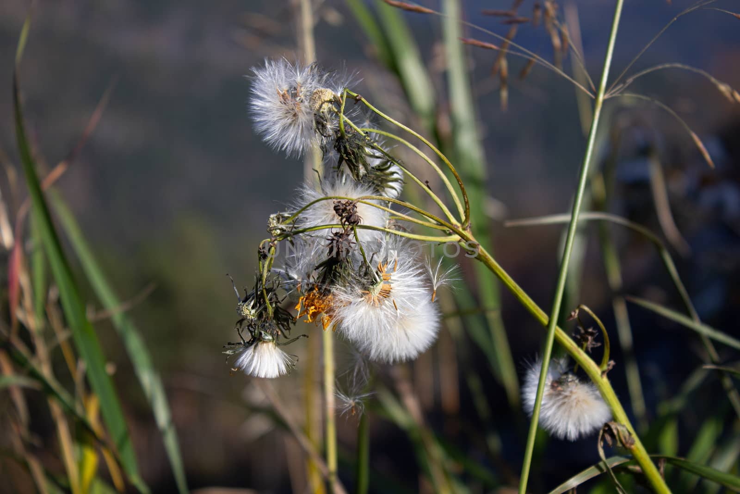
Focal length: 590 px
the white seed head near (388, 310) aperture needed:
3.2 cm.
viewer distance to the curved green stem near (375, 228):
14.2 cm.
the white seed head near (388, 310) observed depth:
17.6 cm.
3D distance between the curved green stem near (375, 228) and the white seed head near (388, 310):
4.1 cm.
